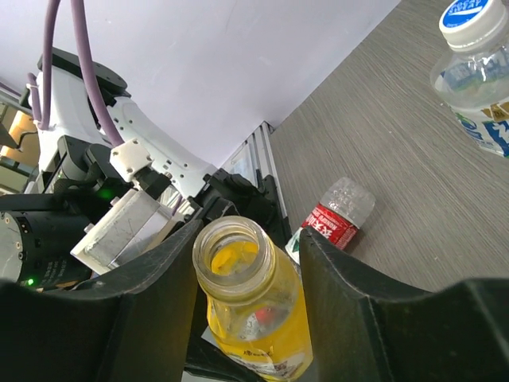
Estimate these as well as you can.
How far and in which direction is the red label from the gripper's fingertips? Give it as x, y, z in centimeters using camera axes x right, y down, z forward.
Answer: (10.2, 2.8, 23.9)
